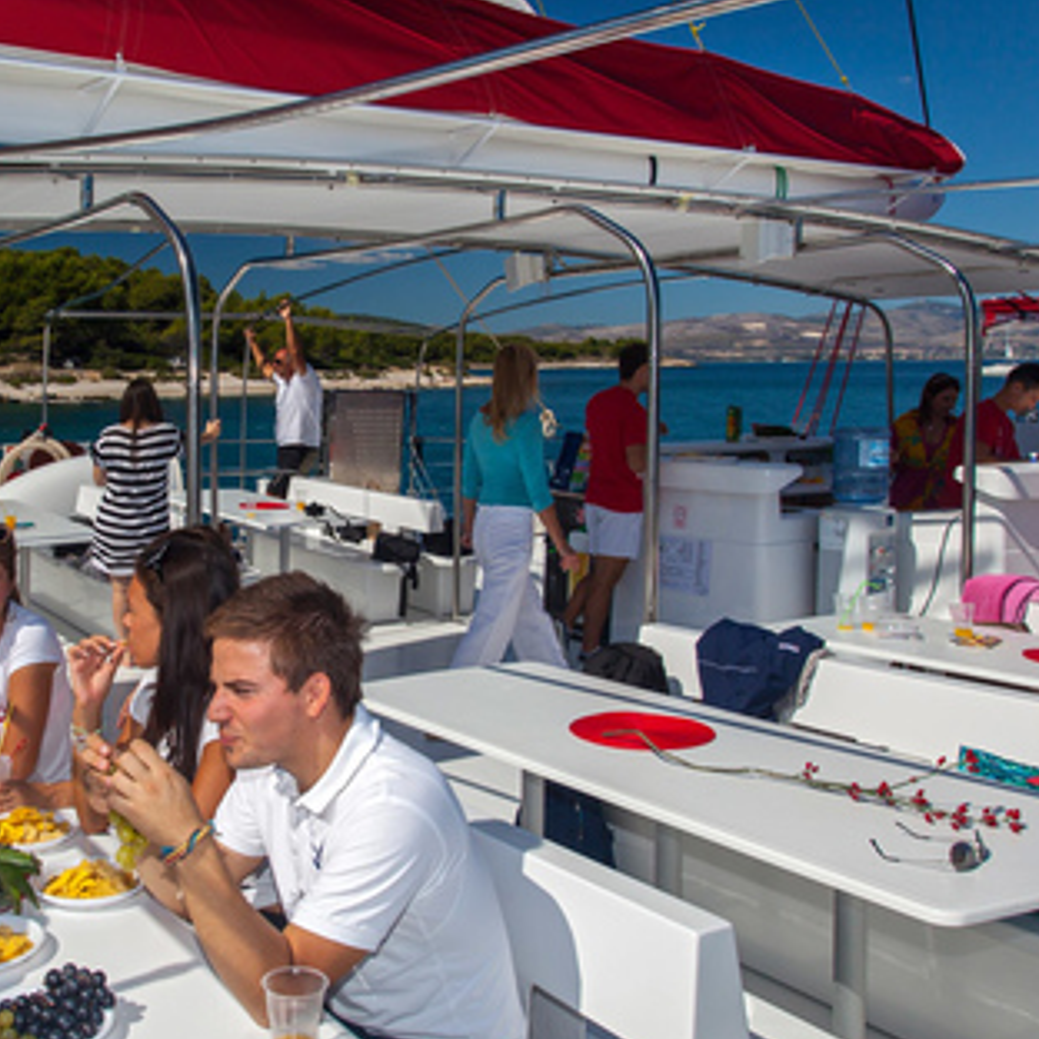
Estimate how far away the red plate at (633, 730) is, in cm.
288.7
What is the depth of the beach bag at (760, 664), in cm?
377.4
